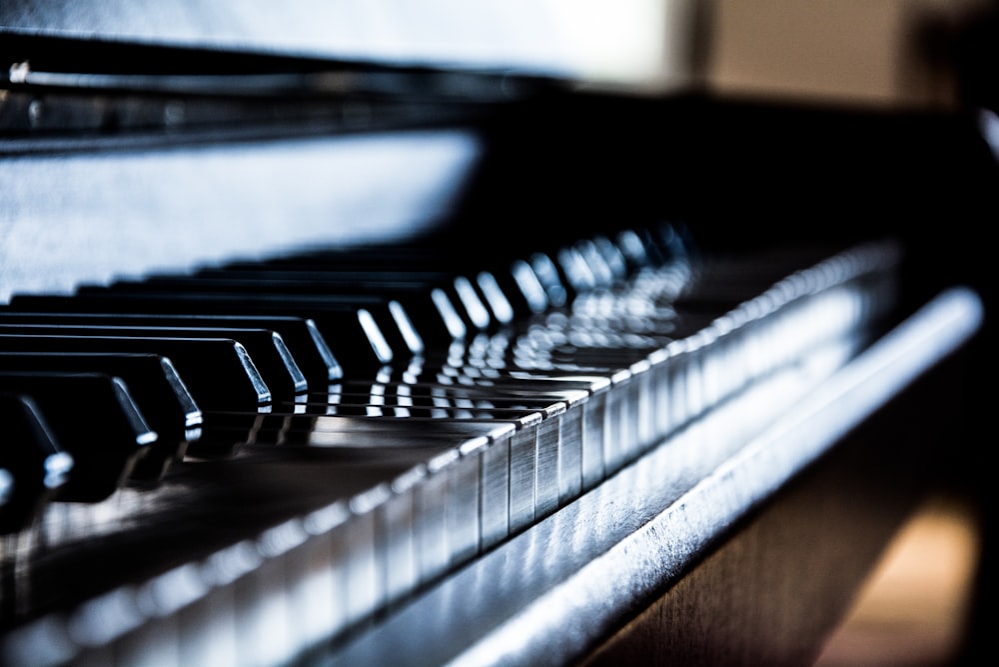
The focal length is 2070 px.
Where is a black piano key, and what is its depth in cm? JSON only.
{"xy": [328, 314], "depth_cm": 45.1}
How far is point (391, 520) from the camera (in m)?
0.335
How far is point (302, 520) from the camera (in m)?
0.316
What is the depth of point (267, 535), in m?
0.309
